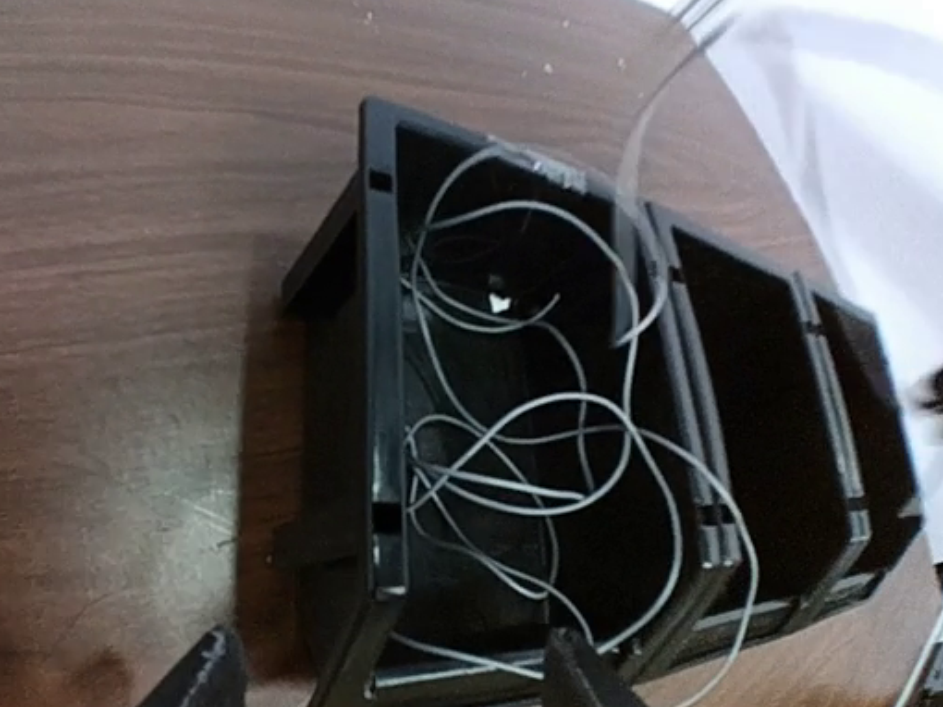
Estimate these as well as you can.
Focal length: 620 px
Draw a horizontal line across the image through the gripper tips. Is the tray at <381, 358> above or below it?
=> Above
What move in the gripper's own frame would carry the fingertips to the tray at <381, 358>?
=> Left: 0.1 in, then up: 0.9 in, then forward: 2.6 in
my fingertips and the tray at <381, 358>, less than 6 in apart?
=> Yes
